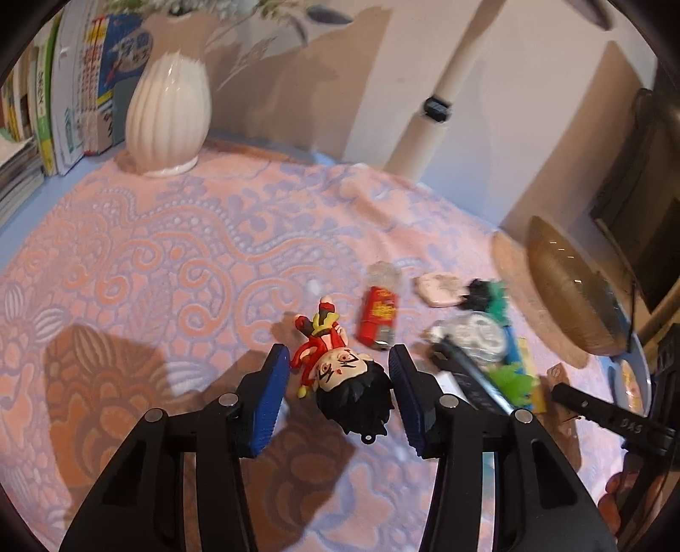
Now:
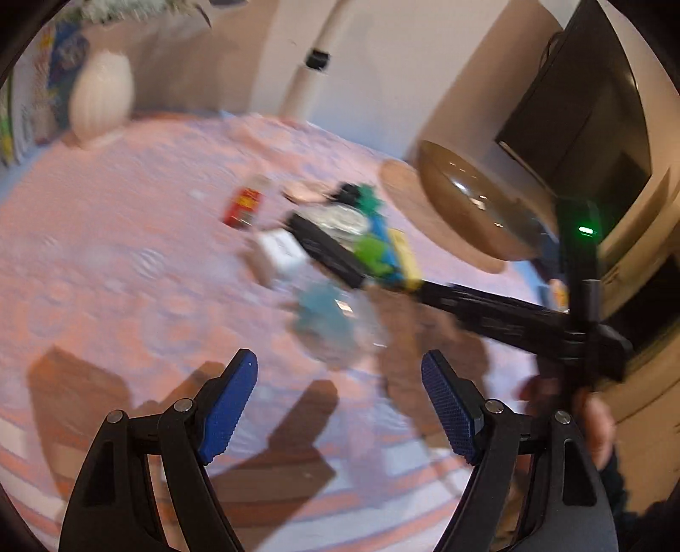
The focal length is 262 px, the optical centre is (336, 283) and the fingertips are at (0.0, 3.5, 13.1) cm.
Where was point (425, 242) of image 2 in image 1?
[537, 343]
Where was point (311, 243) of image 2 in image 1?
[461, 376]
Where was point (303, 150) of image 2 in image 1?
[426, 225]
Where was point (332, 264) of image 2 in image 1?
[478, 403]
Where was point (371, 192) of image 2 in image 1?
[500, 291]
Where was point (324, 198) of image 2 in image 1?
[457, 300]
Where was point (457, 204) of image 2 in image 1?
[564, 294]
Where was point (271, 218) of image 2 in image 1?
[408, 333]
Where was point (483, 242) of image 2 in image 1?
[578, 334]
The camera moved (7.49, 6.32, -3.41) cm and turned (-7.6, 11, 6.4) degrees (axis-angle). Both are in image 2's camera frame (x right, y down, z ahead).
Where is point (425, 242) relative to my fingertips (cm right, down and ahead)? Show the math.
Match in image 1: (537, 343)
Lens distortion: too large to triangulate
Depth ≈ 30.2 cm
Right of the camera ≈ 10.8 cm
Down from the camera ≈ -5.0 cm
Offset = (right, down, depth) - fingertips = (10.8, -5.0, 30.2) - (0.0, 3.5, 13.1) = (10.8, -8.5, 17.1) cm
Between the fingers? no
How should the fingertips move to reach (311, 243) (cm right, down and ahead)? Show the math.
Match in image 1: (461, 376)
Lens distortion: too large to triangulate
Depth ≈ 20.0 cm
Right of the camera = (x - centre x) · depth / focal length = (311 - 336) · 20.0 / 262 = -1.9 cm
Down from the camera = (y - centre y) · depth / focal length = (243 - 283) · 20.0 / 262 = -3.1 cm
Offset = (right, down, depth) - fingertips = (-1.9, -3.1, 20.0) - (0.0, 3.5, 13.1) = (-1.9, -6.6, 6.9) cm
Between the fingers? no
